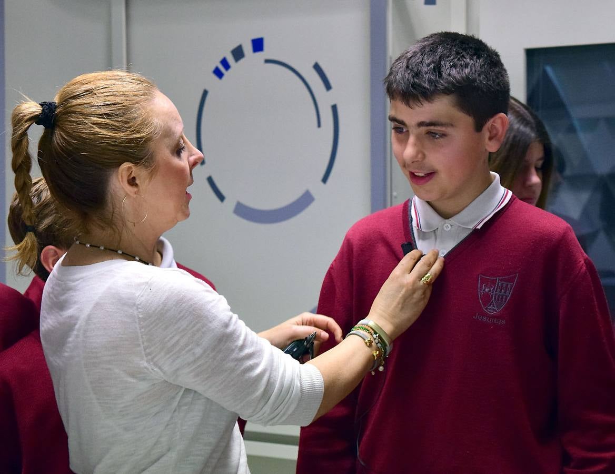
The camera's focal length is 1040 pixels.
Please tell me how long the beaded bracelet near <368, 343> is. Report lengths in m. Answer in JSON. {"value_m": 0.08}
